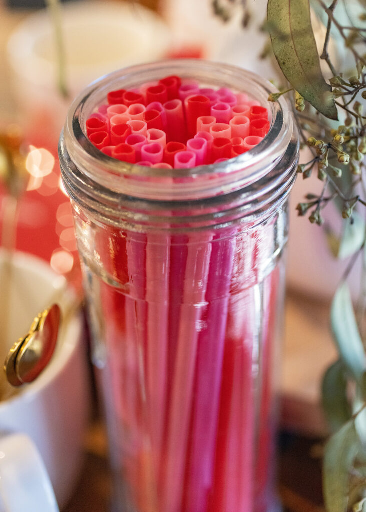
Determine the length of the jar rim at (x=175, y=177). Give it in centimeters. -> Approx. 7.6 cm
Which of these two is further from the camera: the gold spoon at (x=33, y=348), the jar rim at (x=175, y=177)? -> The gold spoon
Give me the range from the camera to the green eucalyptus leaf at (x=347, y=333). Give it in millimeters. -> Approx. 335 mm
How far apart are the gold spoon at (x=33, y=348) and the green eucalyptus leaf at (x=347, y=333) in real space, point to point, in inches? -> Approx. 4.9 in
